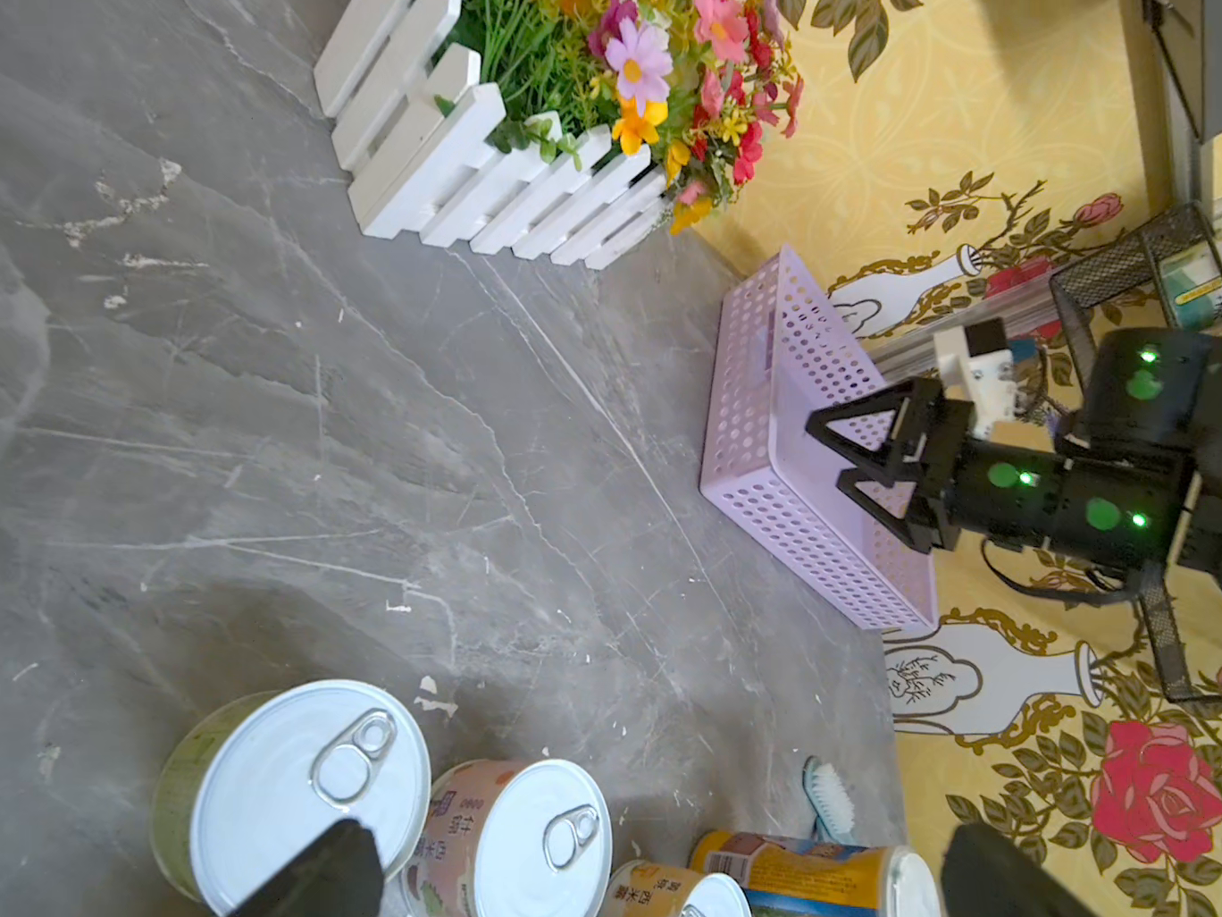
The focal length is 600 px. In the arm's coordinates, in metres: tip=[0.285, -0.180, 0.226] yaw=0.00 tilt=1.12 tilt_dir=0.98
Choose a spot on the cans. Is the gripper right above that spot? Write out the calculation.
Cans: pixel (532, 860)
Spot straight below the gripper: (282, 812)
Gap right in the picture ~ 0.105 m
Gap up in the picture ~ -0.023 m
Picture right, in the arm's axes = (cos(yaw), sin(yaw)) = (cos(0.00), sin(0.00)) = (1.000, 0.000)
Picture up, in the arm's axes = (-sin(yaw), cos(yaw)) = (0.000, 1.000)
Move = gap right * picture right + gap up * picture up = 0.105 * (1.000, 0.000) + (-0.023) * (0.000, 1.000) = (0.105, -0.023) m
New position = tip + move = (0.285, -0.180) + (0.105, -0.023) = (0.390, -0.203) m
Length of the move = sqrt(0.105**2 + (-0.023)**2) = 0.107 m
Lined up (within 0.02 m)? 0.107 >= 0.02, so no
